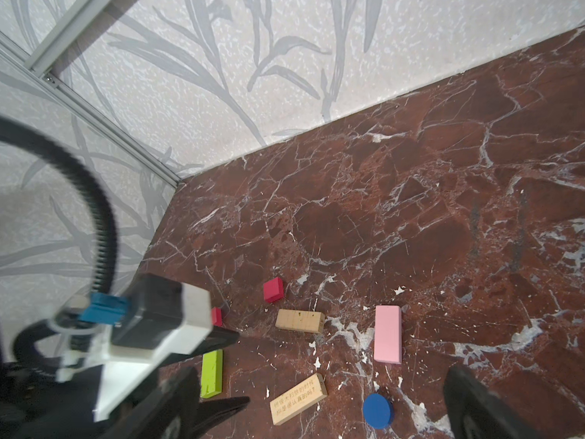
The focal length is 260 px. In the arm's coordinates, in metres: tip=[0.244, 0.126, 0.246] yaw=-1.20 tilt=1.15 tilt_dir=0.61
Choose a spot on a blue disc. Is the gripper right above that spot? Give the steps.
Blue disc: pixel (377, 406)
Going straight down, the gripper lands at: (426, 411)
Offset right in the picture ≈ -0.048 m
Offset up in the picture ≈ 0.005 m
Picture right, in the arm's axes = (cos(yaw), sin(yaw)) = (cos(-1.20), sin(-1.20)) = (0.362, -0.932)
Picture up, in the arm's axes = (-sin(yaw), cos(yaw)) = (0.932, 0.362)
Move = offset right * picture right + offset up * picture up = -0.048 * (0.362, -0.932) + 0.005 * (0.932, 0.362) = (-0.013, 0.047) m
Target = tip + move = (0.244, 0.126) + (-0.013, 0.047) = (0.231, 0.173) m
Length of the move = sqrt((-0.013)^2 + 0.047^2) = 0.049 m
Lined up (within 0.02 m)? 0.049 >= 0.02, so no
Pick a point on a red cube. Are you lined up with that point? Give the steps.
Red cube: pixel (275, 285)
Going straight down, the gripper lands at: (426, 411)
Offset right in the picture ≈ -0.197 m
Offset up in the picture ≈ 0.169 m
Picture right, in the arm's axes = (cos(yaw), sin(yaw)) = (cos(-1.20), sin(-1.20)) = (0.362, -0.932)
Picture up, in the arm's axes = (-sin(yaw), cos(yaw)) = (0.932, 0.362)
Move = offset right * picture right + offset up * picture up = -0.197 * (0.362, -0.932) + 0.169 * (0.932, 0.362) = (0.086, 0.245) m
Target = tip + move = (0.244, 0.126) + (0.086, 0.245) = (0.330, 0.371) m
Length of the move = sqrt(0.086^2 + 0.245^2) = 0.260 m
Lined up (within 0.02 m)? 0.260 >= 0.02, so no
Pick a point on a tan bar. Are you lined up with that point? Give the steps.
Tan bar: pixel (308, 392)
Going straight down, the gripper lands at: (426, 411)
Offset right in the picture ≈ -0.133 m
Offset up in the picture ≈ 0.022 m
Picture right, in the arm's axes = (cos(yaw), sin(yaw)) = (cos(-1.20), sin(-1.20)) = (0.362, -0.932)
Picture up, in the arm's axes = (-sin(yaw), cos(yaw)) = (0.932, 0.362)
Move = offset right * picture right + offset up * picture up = -0.133 * (0.362, -0.932) + 0.022 * (0.932, 0.362) = (-0.028, 0.132) m
Target = tip + move = (0.244, 0.126) + (-0.028, 0.132) = (0.216, 0.258) m
Length of the move = sqrt((-0.028)^2 + 0.132^2) = 0.135 m
Lined up (within 0.02 m)? 0.135 >= 0.02, so no
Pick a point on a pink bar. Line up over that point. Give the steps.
Pink bar: pixel (387, 341)
Going straight down, the gripper lands at: (426, 411)
Offset right in the picture ≈ -0.027 m
Offset up in the picture ≈ 0.065 m
Picture right, in the arm's axes = (cos(yaw), sin(yaw)) = (cos(-1.20), sin(-1.20)) = (0.362, -0.932)
Picture up, in the arm's axes = (-sin(yaw), cos(yaw)) = (0.932, 0.362)
Move = offset right * picture right + offset up * picture up = -0.027 * (0.362, -0.932) + 0.065 * (0.932, 0.362) = (0.051, 0.049) m
Target = tip + move = (0.244, 0.126) + (0.051, 0.049) = (0.295, 0.175) m
Length of the move = sqrt(0.051^2 + 0.049^2) = 0.071 m
Lined up before moving (within 0.02 m)? 0.071 >= 0.02, so no
